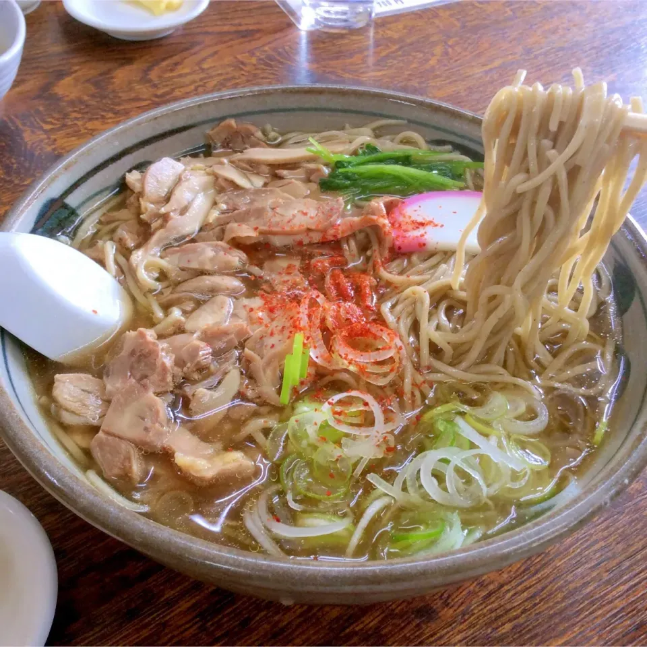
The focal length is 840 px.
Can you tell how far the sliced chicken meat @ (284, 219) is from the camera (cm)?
The depth of the sliced chicken meat @ (284, 219) is 31 cm.

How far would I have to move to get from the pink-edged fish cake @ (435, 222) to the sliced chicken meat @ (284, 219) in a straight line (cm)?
Going straight from the pink-edged fish cake @ (435, 222) to the sliced chicken meat @ (284, 219) covers 6 cm.

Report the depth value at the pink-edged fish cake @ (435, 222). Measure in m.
The depth of the pink-edged fish cake @ (435, 222) is 0.31 m.

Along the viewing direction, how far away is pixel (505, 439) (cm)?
Looking through the camera, pixel (505, 439) is about 26 cm away.

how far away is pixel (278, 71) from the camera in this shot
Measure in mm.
In this image, the depth of pixel (278, 71) is roughly 405 mm.

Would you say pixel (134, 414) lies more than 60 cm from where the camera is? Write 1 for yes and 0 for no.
0

